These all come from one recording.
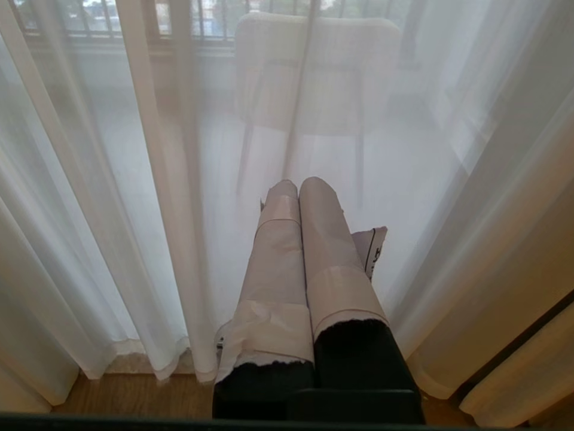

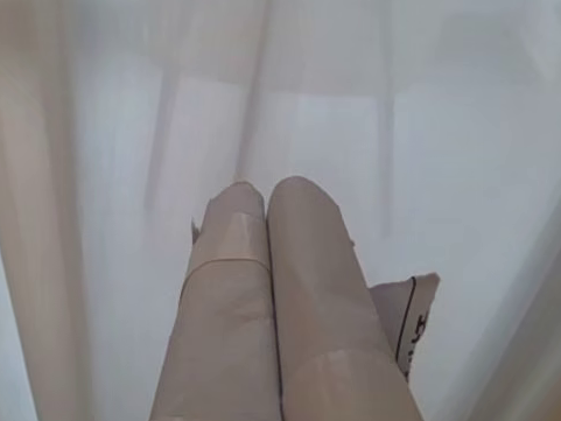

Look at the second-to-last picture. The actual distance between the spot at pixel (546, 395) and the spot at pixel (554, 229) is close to 41 cm.
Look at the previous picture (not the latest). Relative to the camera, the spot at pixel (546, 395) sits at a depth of 84 cm.
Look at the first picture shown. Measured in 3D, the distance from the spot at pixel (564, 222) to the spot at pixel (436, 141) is 24 cm.
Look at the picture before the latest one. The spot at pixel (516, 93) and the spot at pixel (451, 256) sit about 30 cm from each other.
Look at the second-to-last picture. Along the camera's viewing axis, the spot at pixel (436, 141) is 64 cm out.
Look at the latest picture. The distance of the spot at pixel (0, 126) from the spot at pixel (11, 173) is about 4 cm.
